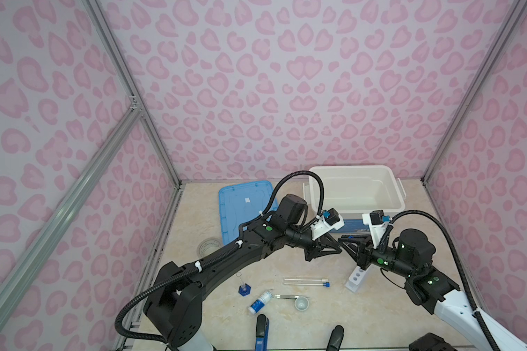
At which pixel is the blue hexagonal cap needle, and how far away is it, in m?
(243, 289), 0.889 m
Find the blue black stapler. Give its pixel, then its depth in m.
(262, 333), 0.767 m
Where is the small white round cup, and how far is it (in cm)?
(301, 303), 85.5 cm
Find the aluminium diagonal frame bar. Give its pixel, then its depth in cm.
(125, 128), 84.0 cm
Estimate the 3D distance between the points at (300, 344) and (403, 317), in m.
0.35
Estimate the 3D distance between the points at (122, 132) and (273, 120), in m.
0.52
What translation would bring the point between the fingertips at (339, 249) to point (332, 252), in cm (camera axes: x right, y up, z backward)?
-2.3, -0.7, 1.2
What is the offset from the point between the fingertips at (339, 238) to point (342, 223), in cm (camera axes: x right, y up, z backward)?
-0.6, 4.8, 6.4
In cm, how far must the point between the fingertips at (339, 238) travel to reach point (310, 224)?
13.0
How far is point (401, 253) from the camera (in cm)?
59.6
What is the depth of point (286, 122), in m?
1.04
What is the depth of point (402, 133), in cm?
108.0
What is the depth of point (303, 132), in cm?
107.3
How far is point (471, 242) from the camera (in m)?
0.99
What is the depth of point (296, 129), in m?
1.07
